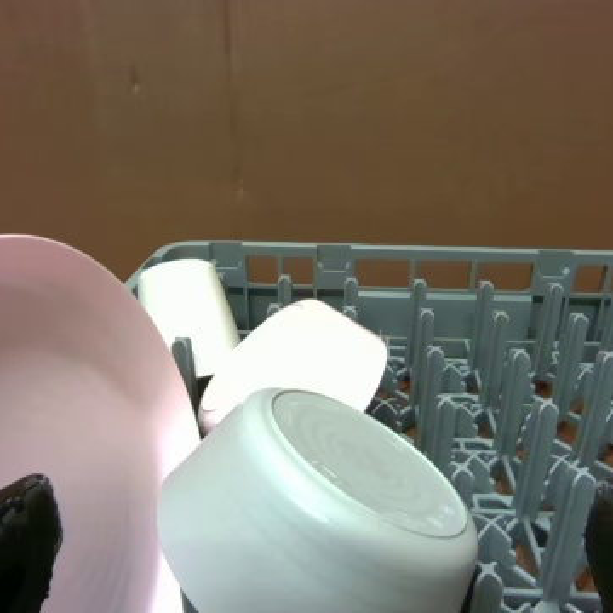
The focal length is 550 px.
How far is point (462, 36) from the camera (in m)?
0.516
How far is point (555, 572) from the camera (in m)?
0.259
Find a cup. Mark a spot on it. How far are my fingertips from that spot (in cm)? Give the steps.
Where the fingertips would meet: pixel (319, 507), depth ≈ 9.5 cm
Cup: pixel (315, 521), depth ≈ 15.8 cm
Ahead = object depth − fingertip depth = 15.8 − 9.5 = 6.3 cm
Right of the fingertips ≈ -0.1 cm
Down from the fingertips ≈ 2.8 cm
Distance = √(ahead² + right² + down²) = √(6.3² + (-0.1)² + 2.8²) = 6.9 cm
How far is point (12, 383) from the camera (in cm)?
20.6
